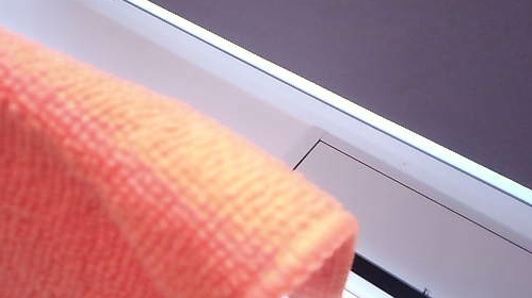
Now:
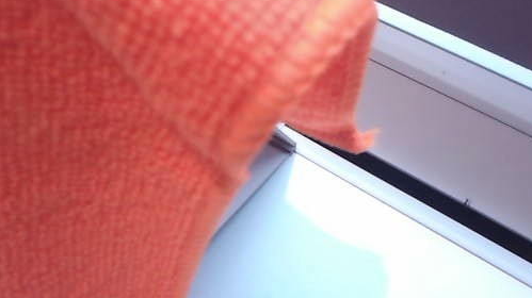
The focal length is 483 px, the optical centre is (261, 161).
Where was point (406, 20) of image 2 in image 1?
[380, 120]
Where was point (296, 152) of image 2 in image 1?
hidden
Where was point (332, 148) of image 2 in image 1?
hidden
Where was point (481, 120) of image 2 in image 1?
[450, 217]
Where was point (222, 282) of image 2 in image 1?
out of view
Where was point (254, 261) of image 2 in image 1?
out of view
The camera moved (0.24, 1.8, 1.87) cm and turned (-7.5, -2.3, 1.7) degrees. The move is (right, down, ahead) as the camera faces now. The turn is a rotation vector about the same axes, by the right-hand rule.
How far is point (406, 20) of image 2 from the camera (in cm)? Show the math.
Same point in image 1: (380, 120)
Lens distortion: small
Corrected for the turn = (380, 120) rotated by (7.5, 2.3, -1.7) degrees = (401, 50)
Shift in y = 50 - 20 = 30 px
Pixels from centre = 50 - 161 = -111 px
Depth = (focal length · move down - pixels from centre · move ahead) / shift = (483 · 1.8 - (-111) · 1.87) / 30 = (869.4 - (-207.57)) / 30 = 1076.97 / 30 = 35.9 cm
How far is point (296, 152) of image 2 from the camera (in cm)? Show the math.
Same point in image 1: hidden, so can't triangulate
Estimated depth ≈ 30.7 cm
